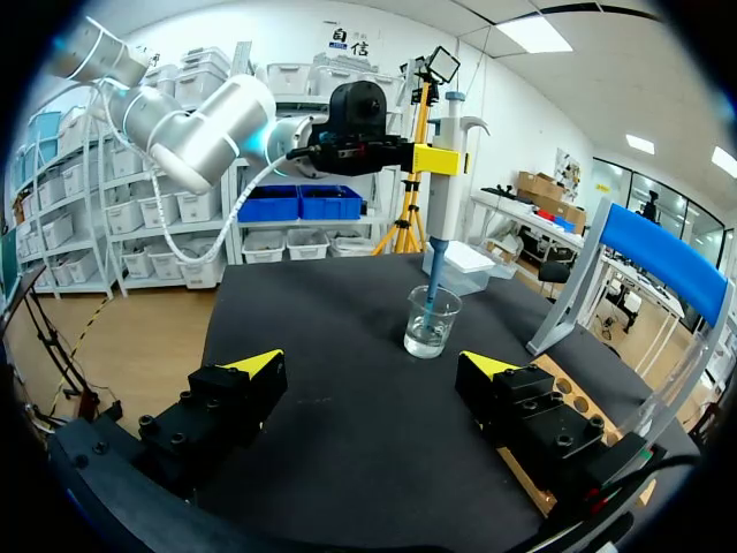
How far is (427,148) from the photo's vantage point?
7.33 inches

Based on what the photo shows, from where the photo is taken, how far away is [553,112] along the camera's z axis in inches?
98.36

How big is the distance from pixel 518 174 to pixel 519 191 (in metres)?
0.25

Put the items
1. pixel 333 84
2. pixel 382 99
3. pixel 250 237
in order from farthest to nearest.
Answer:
pixel 250 237
pixel 333 84
pixel 382 99

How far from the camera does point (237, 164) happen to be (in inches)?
49.57

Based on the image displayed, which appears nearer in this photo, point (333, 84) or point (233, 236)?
point (333, 84)

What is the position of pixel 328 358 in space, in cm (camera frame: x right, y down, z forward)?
(-5.7, 11.4, 29.2)

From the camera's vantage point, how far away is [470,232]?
2802mm

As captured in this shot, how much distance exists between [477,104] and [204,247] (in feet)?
10.05

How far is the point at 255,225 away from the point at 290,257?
14.68 inches

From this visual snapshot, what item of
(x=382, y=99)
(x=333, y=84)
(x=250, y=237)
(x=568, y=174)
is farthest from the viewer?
(x=568, y=174)

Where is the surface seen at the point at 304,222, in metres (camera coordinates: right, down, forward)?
(-0.466, -0.315, 1.580)

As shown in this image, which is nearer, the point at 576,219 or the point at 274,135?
the point at 274,135

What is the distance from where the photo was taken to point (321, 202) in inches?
59.81

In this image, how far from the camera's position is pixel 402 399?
247mm

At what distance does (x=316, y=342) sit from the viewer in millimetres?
314

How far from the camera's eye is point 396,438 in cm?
20.1

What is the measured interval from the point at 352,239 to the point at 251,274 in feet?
5.08

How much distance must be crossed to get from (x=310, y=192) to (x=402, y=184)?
30.03 inches

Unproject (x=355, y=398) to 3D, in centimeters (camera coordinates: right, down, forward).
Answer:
(-2.0, 14.3, 24.3)

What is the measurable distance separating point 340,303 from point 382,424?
0.735 feet

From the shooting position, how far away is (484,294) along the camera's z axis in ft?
1.57

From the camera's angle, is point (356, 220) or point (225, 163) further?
point (356, 220)
